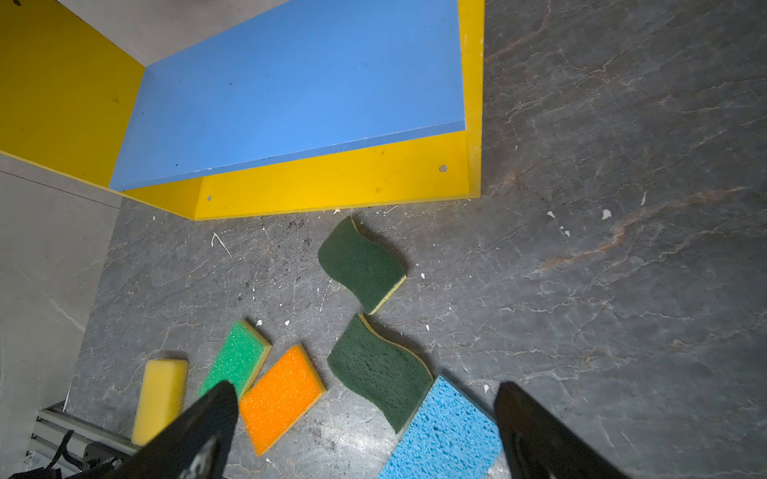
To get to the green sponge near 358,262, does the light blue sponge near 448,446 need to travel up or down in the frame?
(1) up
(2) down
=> (1) up
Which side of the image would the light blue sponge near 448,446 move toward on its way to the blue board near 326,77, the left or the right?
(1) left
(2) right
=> (1) left
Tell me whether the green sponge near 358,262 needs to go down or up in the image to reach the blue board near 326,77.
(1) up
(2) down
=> (1) up
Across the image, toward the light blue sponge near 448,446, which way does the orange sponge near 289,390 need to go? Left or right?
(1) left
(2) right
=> (2) right
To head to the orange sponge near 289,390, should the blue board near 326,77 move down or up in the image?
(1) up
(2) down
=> (2) down
